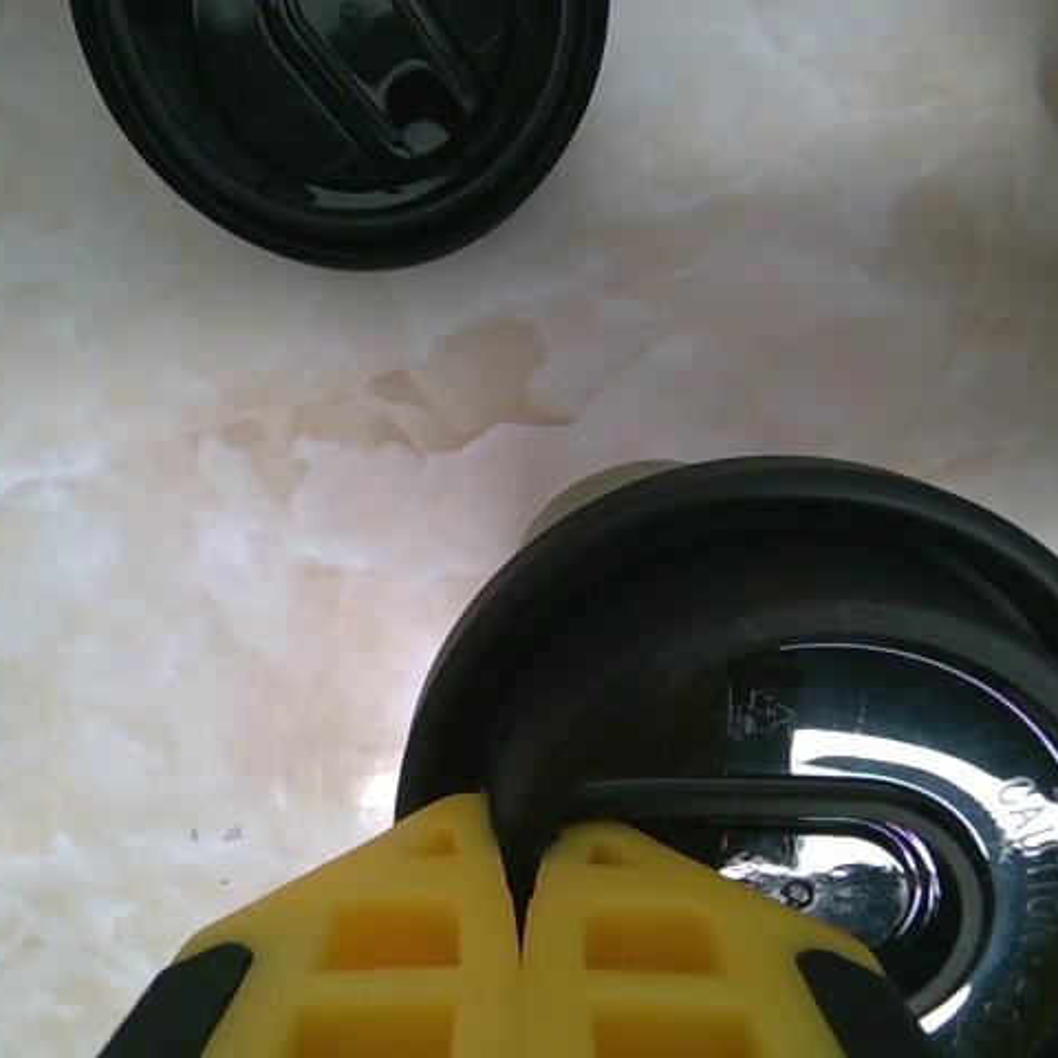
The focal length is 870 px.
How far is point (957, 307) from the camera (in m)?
0.191
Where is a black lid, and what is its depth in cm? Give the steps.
Position in the image: (353, 133)
Opposite edges: (126, 134), (571, 134)
Size in the image = 571 - 126 = 445 px
Real size ~ 7.8 cm
Distance from the camera = focal length * real size / size in the image = 870 * 7.8 / 445 = 15.2 cm
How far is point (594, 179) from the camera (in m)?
0.186
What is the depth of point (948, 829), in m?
0.090
